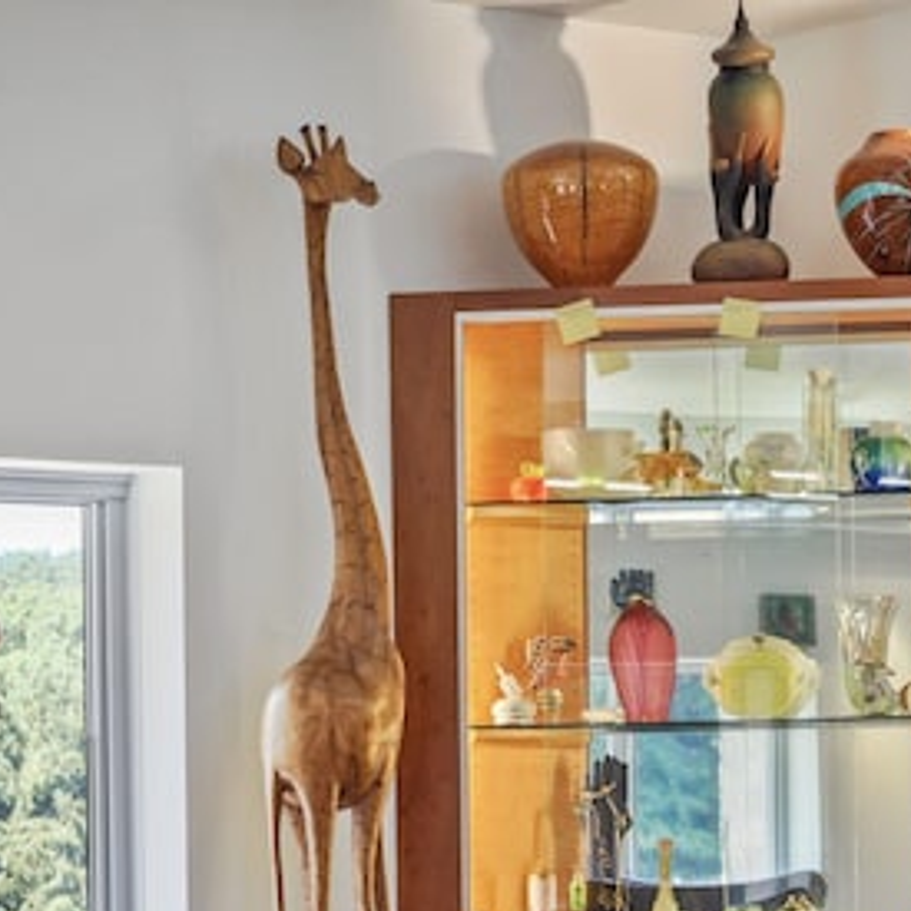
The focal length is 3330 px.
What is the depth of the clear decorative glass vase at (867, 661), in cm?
716.0
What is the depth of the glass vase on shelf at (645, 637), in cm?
716.0
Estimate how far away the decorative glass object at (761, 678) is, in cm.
715.6
